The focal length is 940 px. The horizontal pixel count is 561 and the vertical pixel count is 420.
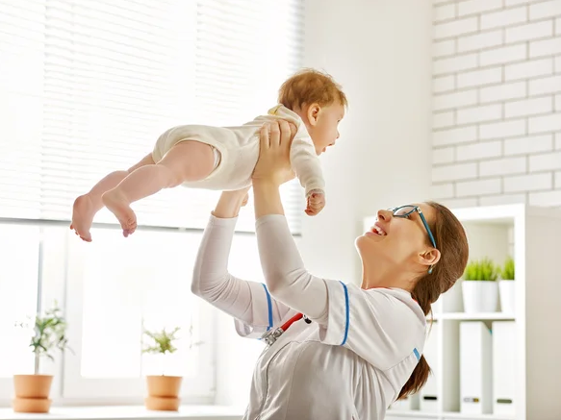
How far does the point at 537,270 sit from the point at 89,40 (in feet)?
6.11

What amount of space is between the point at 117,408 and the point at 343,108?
169 cm

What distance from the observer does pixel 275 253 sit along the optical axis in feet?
6.10

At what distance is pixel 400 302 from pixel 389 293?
0.03 metres

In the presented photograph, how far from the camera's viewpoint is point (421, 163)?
4.37m

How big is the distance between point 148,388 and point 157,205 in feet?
2.24

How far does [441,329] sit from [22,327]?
1.61 metres

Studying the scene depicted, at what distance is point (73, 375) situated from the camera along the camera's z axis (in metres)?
3.53

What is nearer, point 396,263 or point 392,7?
point 396,263

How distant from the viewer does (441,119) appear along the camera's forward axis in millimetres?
4409

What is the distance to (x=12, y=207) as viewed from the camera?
316cm

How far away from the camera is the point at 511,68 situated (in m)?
4.18

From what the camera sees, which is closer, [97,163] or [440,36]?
[97,163]

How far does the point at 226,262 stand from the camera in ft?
7.31

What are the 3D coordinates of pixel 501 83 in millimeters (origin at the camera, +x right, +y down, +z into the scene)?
(985, -566, 4205)

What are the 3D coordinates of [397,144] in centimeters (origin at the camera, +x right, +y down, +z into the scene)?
(53, -30, 428)

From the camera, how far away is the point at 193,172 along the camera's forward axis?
73.5 inches

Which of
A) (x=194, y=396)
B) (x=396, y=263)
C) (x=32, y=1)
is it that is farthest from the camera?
(x=194, y=396)

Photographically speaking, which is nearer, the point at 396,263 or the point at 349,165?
the point at 396,263

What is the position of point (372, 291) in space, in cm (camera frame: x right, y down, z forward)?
(20, 17, 200)

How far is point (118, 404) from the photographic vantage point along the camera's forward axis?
3.63 metres

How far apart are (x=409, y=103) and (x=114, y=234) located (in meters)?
1.53

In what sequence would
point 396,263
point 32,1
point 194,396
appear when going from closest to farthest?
point 396,263 < point 32,1 < point 194,396
